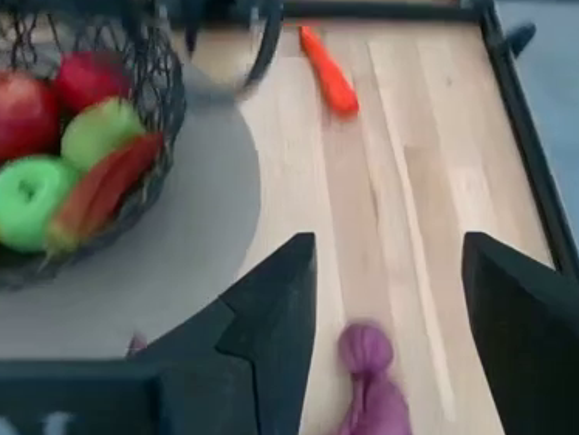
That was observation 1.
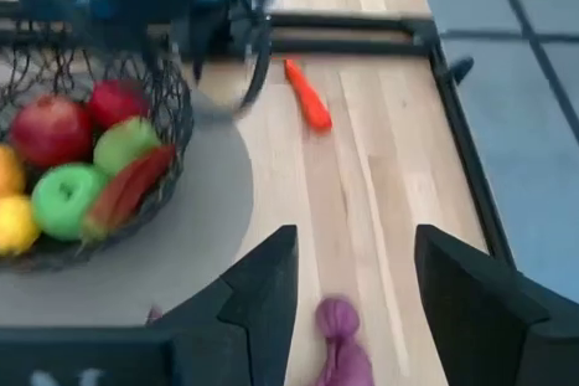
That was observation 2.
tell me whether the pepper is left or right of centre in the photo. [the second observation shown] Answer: Left.
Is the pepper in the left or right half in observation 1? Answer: Left.
